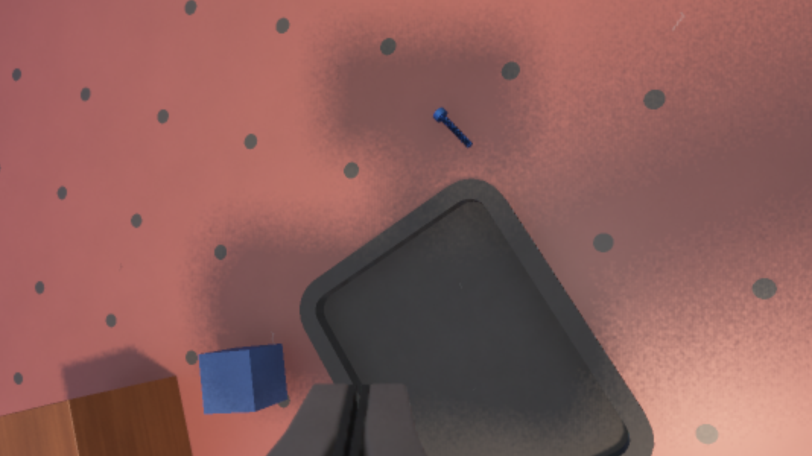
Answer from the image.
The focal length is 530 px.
I'm teleoperating. How do I nudge the gripper in its own frame to get to point (122, 438)? Give it in cm.

Left: 11.0 centimeters, down: 6.0 centimeters and forward: 9.1 centimeters.

am i left of the tray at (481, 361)

Yes.

Q: fingertip offset to the bolt at (453, 128) in gripper frame? Give it in cm.

Right: 2.9 centimeters, up: 6.7 centimeters and forward: 11.5 centimeters.

Left or right: which way must the jaws travel to line up with the cube at (242, 379)?

Left.

find the forward offset of the cube at (242, 379) from the fingertips along the tool axis
Give it in cm.

9.3 centimeters.

